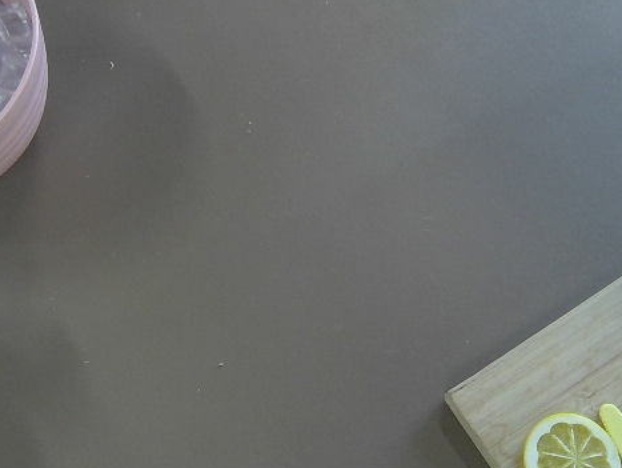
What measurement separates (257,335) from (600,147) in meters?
0.290

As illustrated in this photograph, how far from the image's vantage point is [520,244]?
44.7 cm

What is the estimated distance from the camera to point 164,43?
497mm

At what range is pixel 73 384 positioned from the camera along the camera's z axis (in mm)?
397

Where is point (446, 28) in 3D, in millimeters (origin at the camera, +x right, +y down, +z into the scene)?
(108, -163, 512)

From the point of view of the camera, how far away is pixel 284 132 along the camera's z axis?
18.57 inches

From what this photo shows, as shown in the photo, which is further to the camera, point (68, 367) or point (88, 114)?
point (88, 114)

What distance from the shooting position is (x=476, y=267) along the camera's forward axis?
1.441 feet

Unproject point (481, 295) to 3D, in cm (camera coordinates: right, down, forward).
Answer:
(11.7, 4.2, 43.2)

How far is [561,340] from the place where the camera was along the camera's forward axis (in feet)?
1.336

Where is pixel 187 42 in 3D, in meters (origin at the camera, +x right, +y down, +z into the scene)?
(-0.099, -0.153, 0.498)

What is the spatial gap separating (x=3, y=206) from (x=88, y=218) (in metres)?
0.064

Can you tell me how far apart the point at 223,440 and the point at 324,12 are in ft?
1.120

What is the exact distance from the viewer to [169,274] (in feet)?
1.404

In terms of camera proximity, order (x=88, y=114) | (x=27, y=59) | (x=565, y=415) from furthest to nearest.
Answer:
1. (x=88, y=114)
2. (x=27, y=59)
3. (x=565, y=415)

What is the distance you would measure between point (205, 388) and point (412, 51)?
11.98 inches

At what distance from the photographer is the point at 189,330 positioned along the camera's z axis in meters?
0.414

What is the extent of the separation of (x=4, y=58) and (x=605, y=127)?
0.435 metres

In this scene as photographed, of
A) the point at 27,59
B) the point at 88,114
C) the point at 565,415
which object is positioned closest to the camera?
the point at 565,415

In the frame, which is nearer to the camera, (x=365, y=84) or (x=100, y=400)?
(x=100, y=400)

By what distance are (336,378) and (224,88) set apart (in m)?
0.237

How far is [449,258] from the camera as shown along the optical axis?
1.447ft

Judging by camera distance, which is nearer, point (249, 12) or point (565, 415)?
point (565, 415)
